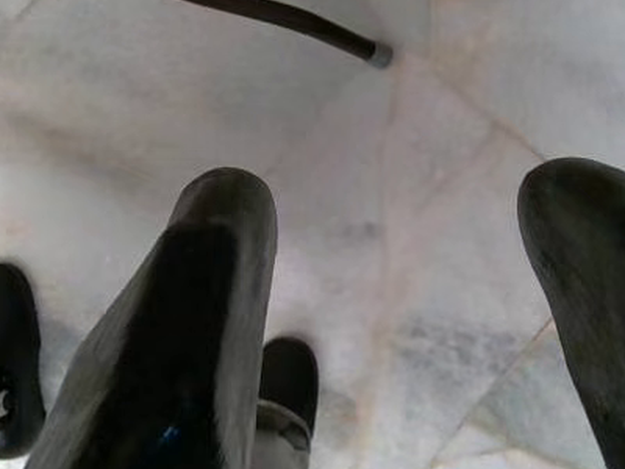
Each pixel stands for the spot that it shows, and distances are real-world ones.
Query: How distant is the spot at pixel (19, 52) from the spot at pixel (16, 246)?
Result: 8.1 inches.
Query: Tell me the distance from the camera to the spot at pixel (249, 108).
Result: 25.7 inches.
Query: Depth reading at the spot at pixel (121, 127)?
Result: 25.7 inches.
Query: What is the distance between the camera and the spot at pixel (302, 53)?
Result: 25.8 inches.
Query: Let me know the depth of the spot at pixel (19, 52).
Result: 25.9 inches.
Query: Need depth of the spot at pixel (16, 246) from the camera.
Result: 25.7 inches.
